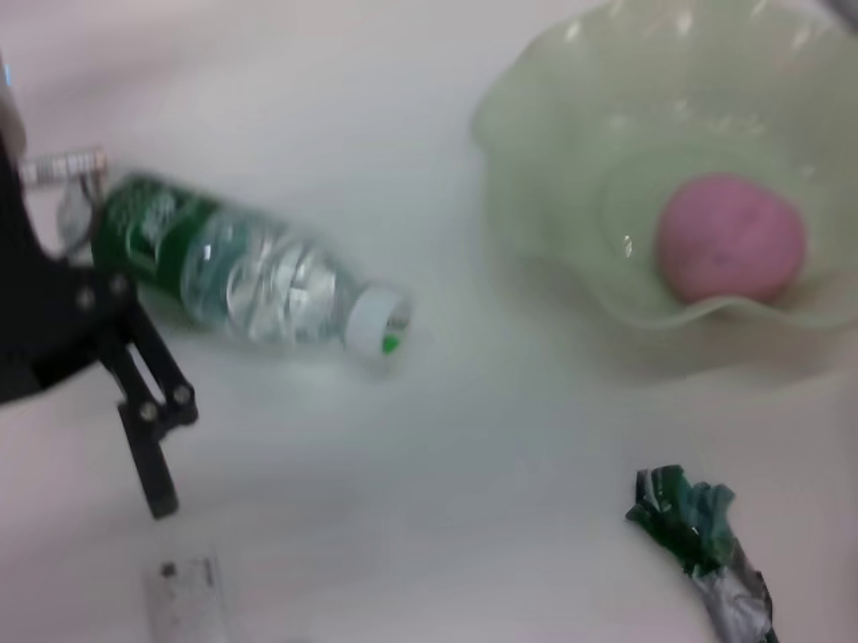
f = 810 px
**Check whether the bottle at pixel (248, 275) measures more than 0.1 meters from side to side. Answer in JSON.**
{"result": false}

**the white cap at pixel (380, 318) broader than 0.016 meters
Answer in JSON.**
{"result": true}

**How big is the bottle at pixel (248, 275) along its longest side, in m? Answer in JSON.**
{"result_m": 0.182}

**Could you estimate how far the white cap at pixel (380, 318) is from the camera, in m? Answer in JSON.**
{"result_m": 0.351}

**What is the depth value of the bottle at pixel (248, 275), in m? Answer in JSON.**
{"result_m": 0.361}

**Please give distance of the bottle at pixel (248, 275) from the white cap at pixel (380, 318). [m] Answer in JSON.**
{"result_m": 0.063}

